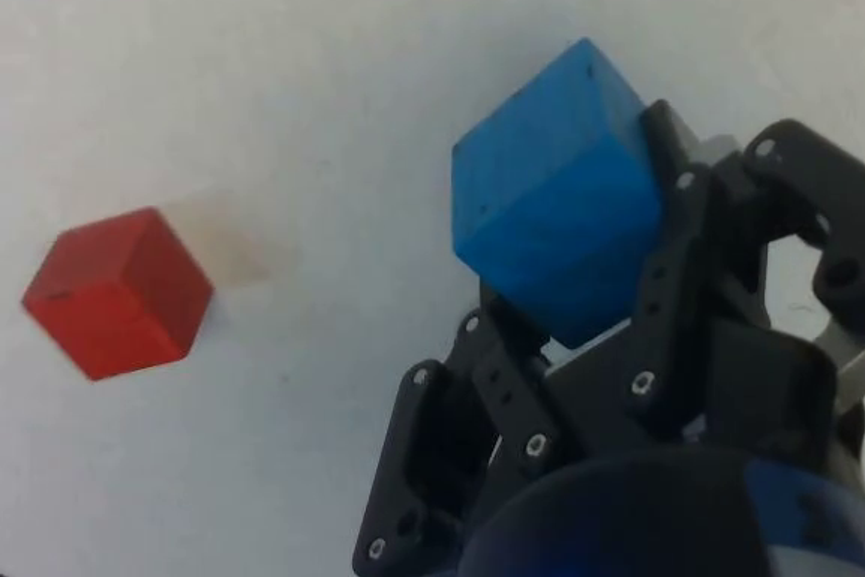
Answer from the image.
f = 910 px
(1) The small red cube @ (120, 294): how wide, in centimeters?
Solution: About 6.9 centimeters across.
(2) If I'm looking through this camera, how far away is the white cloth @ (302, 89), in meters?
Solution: Roughly 0.362 meters.
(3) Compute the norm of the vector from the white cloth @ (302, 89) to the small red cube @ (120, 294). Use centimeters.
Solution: 11.1 centimeters or so.
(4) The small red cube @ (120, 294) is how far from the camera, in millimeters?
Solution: Close to 371 millimeters.
